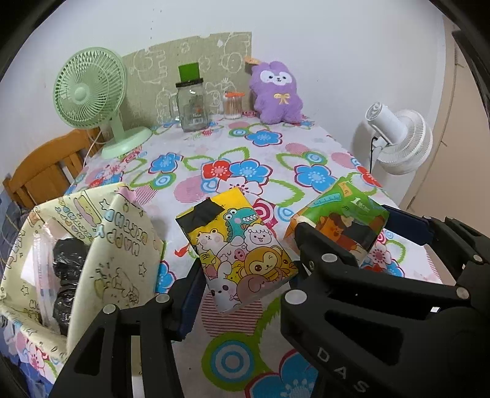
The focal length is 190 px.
[request] In the camera image, which way should you move to go from the purple plush toy toward the white floor fan, left or right?
[reply] right
[request] Which way does the white floor fan slide in the picture if it's pulled away from the purple plush toy, right or left?
[reply] right
[request] Trimming the image from the bottom edge upward, which of the yellow tissue pack or the purple plush toy stays visible longer?
[reply] the purple plush toy
[request] Relative to the yellow tissue pack, does the white floor fan belong to the foreground or the background of the shot?
[reply] the background
[request] Under the convention that brightness falls off with distance from the lens in a depth image, which object shows up more brightly, the yellow tissue pack or the white floor fan?
[reply] the yellow tissue pack
